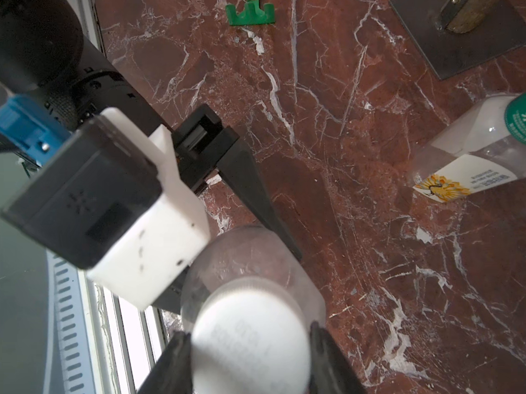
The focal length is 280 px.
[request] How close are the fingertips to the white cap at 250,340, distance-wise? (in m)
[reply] Around 0.008 metres, I'd say.
